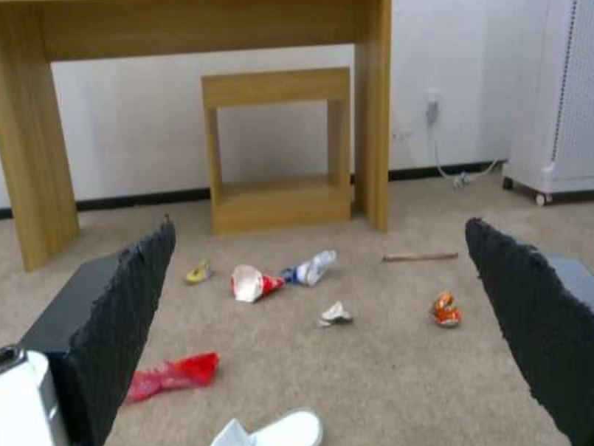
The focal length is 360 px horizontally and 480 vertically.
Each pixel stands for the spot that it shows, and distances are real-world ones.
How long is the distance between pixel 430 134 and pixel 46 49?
1.900 meters

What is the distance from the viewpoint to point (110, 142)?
5.939 feet

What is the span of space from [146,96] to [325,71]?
96.3cm

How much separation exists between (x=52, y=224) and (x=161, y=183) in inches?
22.25

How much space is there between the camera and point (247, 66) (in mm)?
1839

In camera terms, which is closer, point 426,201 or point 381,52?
point 381,52

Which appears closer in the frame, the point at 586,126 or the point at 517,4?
the point at 586,126

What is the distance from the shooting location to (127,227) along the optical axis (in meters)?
1.622

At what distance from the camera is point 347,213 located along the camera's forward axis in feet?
5.047

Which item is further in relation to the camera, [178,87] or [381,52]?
[178,87]

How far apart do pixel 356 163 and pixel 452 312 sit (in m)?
0.871

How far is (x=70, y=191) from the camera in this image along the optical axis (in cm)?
156.2

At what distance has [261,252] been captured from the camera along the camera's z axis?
131.1 cm

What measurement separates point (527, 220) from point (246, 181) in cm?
133.3

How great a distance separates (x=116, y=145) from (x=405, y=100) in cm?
156.9

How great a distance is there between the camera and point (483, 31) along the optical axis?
1.945 m

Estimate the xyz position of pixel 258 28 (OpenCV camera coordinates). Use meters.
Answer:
(-0.165, -0.625, 1.516)

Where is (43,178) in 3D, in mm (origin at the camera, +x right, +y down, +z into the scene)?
(-994, -131, 1361)

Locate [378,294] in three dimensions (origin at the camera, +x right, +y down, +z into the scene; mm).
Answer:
(240, 157, 1026)

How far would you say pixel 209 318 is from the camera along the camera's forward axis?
3.146 feet

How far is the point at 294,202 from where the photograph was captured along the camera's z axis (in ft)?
4.994
